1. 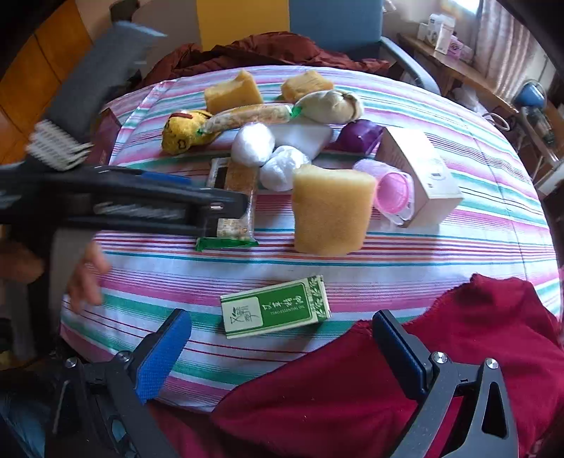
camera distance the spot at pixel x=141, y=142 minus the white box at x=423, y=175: 0.105 metres
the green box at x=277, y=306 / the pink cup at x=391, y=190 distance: 0.114 metres
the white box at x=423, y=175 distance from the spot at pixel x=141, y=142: 0.371 metres
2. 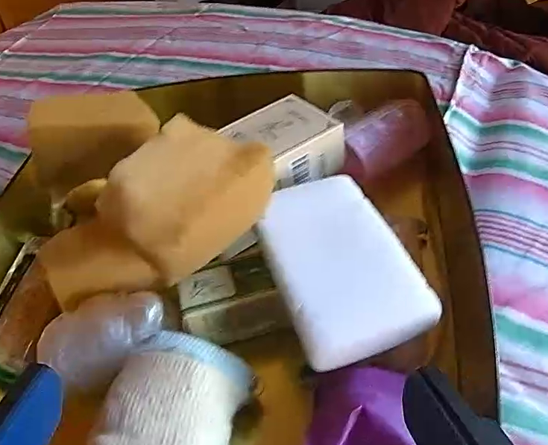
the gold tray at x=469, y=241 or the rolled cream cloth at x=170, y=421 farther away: the gold tray
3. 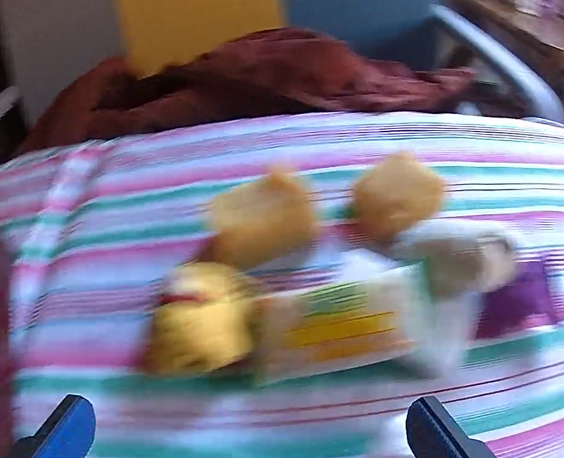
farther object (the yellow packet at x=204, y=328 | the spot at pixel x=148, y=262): the spot at pixel x=148, y=262
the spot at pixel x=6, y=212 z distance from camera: 0.357 metres
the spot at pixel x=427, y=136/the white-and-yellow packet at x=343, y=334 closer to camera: the white-and-yellow packet at x=343, y=334
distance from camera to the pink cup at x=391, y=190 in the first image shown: 0.137 metres
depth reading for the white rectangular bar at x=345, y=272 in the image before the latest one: 0.185 metres
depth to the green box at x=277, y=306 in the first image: 0.136 metres
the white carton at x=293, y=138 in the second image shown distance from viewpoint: 0.253 metres
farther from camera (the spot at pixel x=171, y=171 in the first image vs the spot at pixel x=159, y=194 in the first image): the spot at pixel x=171, y=171 in the first image
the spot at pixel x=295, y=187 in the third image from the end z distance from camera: 0.133 metres
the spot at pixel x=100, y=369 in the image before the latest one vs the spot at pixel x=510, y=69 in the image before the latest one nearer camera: the spot at pixel x=100, y=369 in the image before the latest one
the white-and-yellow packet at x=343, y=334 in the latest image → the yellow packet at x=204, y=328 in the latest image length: 0.077 metres
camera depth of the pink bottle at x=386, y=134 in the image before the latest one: 0.273 metres
